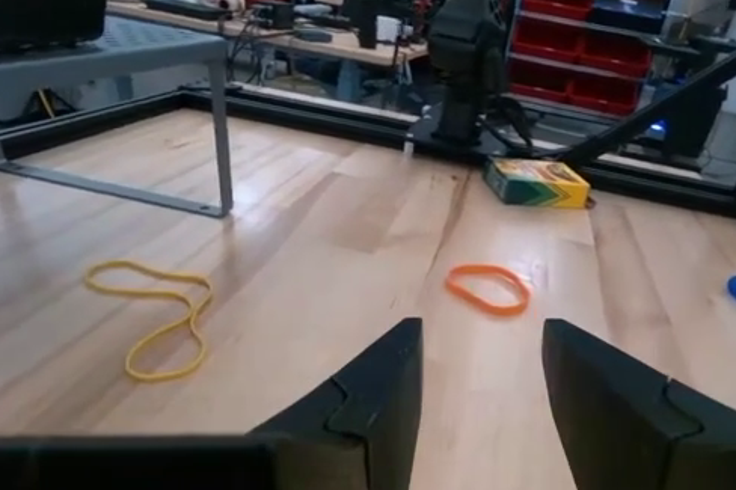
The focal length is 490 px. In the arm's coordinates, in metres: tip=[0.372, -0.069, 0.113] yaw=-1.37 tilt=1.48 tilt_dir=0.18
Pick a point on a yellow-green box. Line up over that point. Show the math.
Yellow-green box: at (537, 183)
Going straight down, the gripper lands: below the image
Offset right in the image ≈ 0.102 m
Offset up in the image ≈ 0.407 m
Image right, in the arm's axes = (cos(yaw), sin(yaw)) = (cos(-1.37), sin(-1.37)) = (0.199, -0.980)
Image up, in the arm's axes = (-sin(yaw), cos(yaw)) = (0.980, 0.199)
Move = offset right × image right + offset up × image up = 0.102 × (0.199, -0.980) + 0.407 × (0.980, 0.199) = (0.419, -0.019) m
New position = tip + move = (0.372, -0.069) + (0.419, -0.019) = (0.791, -0.088) m
Distance to move = √(0.419² + (-0.019)²) = 0.419 m
Lined up before the move (within 0.02 m)? 0.419 ≥ 0.02, so no
